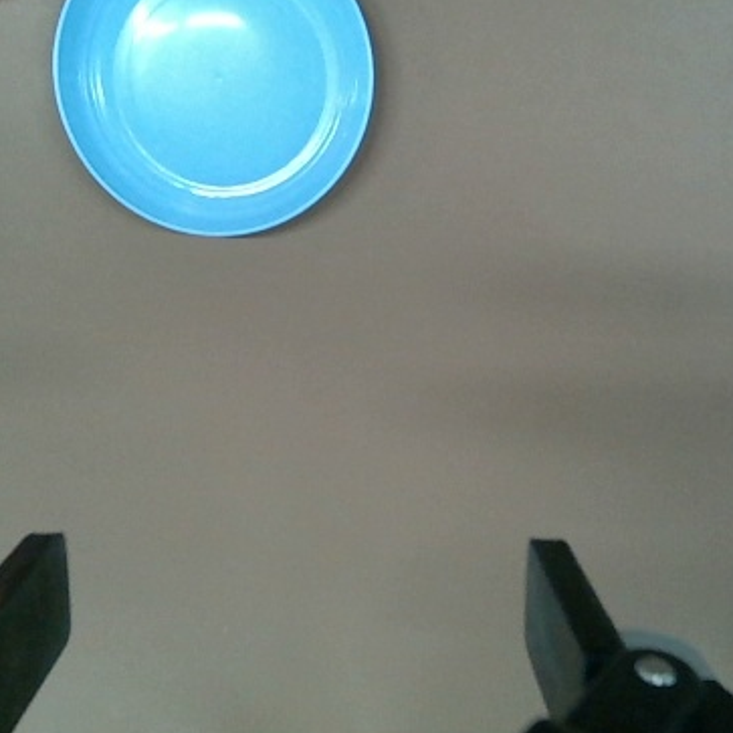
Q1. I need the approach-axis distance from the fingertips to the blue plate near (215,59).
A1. 35.2 centimeters

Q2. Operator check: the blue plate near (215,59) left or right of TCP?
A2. left

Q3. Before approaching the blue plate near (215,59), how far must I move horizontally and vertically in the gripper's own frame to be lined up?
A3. left: 7.6 centimeters, up: 15.6 centimeters

